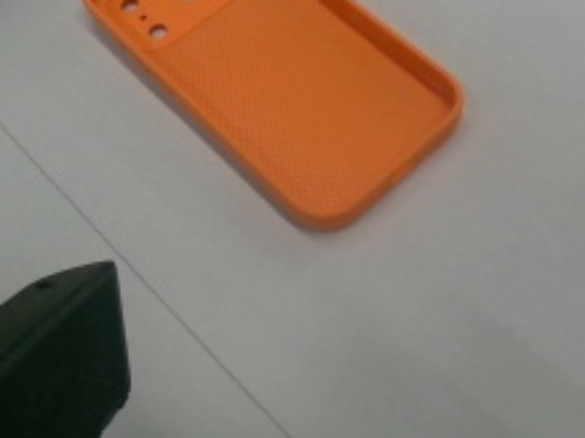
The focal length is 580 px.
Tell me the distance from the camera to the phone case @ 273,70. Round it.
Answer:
approximately 23 cm
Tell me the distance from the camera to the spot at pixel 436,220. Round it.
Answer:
approximately 19 cm
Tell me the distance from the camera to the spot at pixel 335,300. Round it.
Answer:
approximately 19 cm
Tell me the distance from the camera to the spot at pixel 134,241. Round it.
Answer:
approximately 21 cm
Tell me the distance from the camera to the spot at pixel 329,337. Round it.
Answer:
approximately 18 cm
